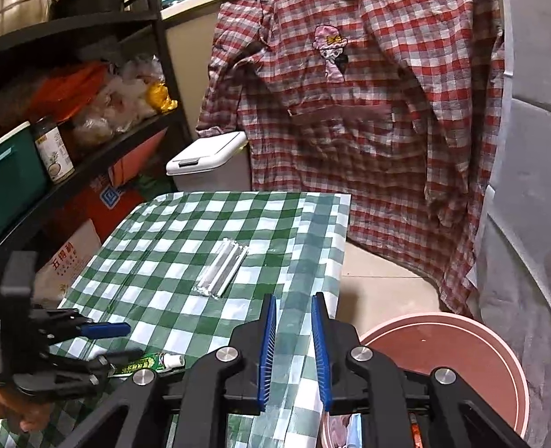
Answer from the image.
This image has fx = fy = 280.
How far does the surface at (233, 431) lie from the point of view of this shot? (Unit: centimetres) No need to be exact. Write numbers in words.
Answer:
twenty centimetres
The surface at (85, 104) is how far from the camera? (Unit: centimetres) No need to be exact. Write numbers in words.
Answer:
fifty-five centimetres
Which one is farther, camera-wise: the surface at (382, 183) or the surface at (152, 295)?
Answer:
the surface at (382, 183)
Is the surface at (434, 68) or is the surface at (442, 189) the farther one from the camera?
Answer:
the surface at (442, 189)
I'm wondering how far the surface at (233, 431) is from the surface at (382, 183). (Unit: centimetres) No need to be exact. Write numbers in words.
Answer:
sixty-three centimetres
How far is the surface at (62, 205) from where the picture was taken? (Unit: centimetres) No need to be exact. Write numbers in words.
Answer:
forty-five centimetres
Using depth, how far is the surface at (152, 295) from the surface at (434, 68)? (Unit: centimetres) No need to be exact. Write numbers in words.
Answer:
fifty-seven centimetres
